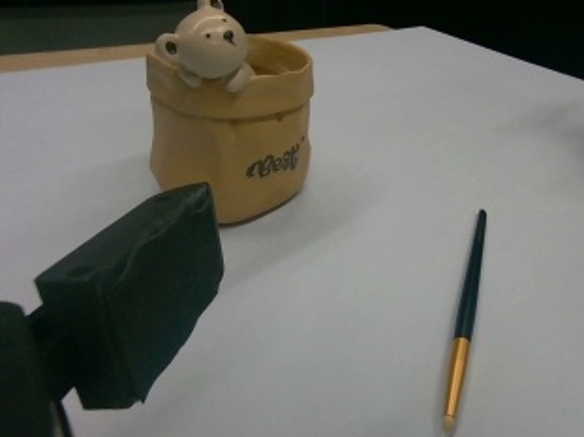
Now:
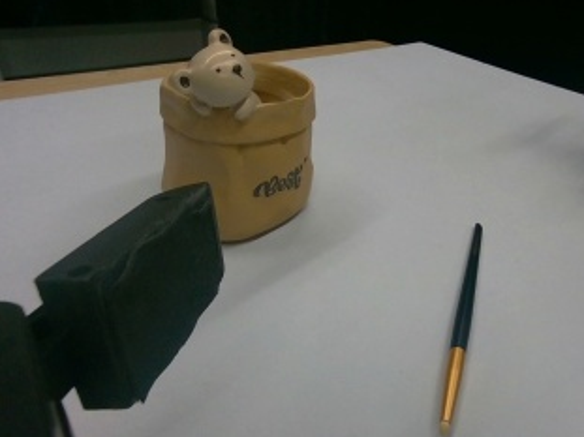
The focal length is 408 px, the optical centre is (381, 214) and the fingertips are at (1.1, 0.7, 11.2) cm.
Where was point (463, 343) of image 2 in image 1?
[467, 333]
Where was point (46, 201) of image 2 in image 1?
[30, 180]
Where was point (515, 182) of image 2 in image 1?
[520, 168]
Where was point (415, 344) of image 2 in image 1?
[417, 334]
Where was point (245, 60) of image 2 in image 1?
[237, 28]
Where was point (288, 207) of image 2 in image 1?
[284, 188]
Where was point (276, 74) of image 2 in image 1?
[272, 47]
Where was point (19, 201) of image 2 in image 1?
[2, 180]
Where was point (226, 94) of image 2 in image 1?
[216, 63]
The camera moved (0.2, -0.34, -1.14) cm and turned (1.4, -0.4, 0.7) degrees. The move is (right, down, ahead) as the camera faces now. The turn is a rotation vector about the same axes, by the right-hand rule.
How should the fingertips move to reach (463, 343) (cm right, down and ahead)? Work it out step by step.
Same point in image 1: (467, 333)
Lens distortion: small
Corrected for the turn = (467, 333) rotated by (-1.4, 0.4, -0.7) degrees = (472, 343)
Disparity in x = 472 - 463 = 9 px, too small to triangulate
Depth by eye ≈ 18.4 cm
Right of the camera = (x - centre x) × depth / focal length = (463 - 381) × 18.4 / 408 = 3.7 cm
Down from the camera = (y - centre y) × depth / focal length = (343 - 214) × 18.4 / 408 = 5.8 cm
Offset = (right, down, depth) - fingertips = (3.7, 5.8, 18.4) - (1.1, 0.7, 11.2) = (2.6, 5.1, 7.2) cm
Would closing now pinch that exact spot? no
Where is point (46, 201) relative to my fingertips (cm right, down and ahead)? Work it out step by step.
Same point in image 1: (30, 180)
Lens distortion: small, but the shift is too small to rely on once the turn is undone
Depth by eye ≈ 23.1 cm
Right of the camera ≈ -19.2 cm
Down from the camera ≈ -0.8 cm
Offset = (right, down, depth) - fingertips = (-19.2, -0.8, 23.1) - (1.1, 0.7, 11.2) = (-20.3, -1.5, 11.9) cm
Would closing now pinch that exact spot? no
